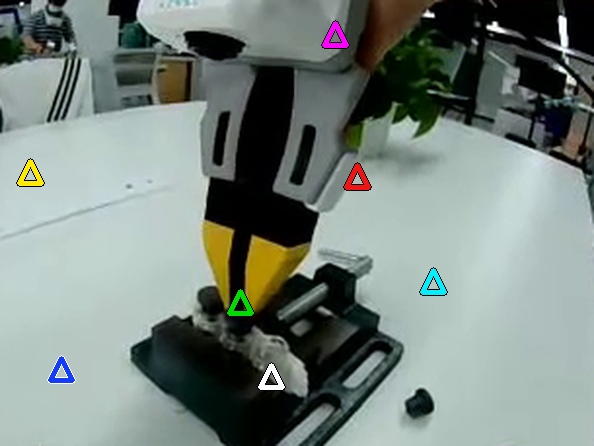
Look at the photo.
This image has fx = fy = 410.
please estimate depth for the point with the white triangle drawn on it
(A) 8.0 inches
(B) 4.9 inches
(A) 8.0 inches
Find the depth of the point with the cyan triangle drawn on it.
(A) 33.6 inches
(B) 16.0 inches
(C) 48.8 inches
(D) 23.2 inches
(B) 16.0 inches
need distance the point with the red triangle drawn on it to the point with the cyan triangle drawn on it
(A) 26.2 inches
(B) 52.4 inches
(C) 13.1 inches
(C) 13.1 inches
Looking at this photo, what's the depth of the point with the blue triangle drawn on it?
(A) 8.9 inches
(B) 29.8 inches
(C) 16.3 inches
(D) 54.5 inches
(A) 8.9 inches
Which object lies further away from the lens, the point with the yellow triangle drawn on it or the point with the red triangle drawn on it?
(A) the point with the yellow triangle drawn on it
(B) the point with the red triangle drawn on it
(B) the point with the red triangle drawn on it
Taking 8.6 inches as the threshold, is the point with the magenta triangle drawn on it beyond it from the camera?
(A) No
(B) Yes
(A) No
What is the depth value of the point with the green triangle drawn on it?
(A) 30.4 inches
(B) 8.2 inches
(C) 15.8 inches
(B) 8.2 inches
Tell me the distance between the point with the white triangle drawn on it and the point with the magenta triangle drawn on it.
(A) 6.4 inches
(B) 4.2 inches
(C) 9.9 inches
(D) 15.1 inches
(A) 6.4 inches
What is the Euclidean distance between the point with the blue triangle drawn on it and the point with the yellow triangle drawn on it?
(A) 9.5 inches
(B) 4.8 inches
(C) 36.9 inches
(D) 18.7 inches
(D) 18.7 inches
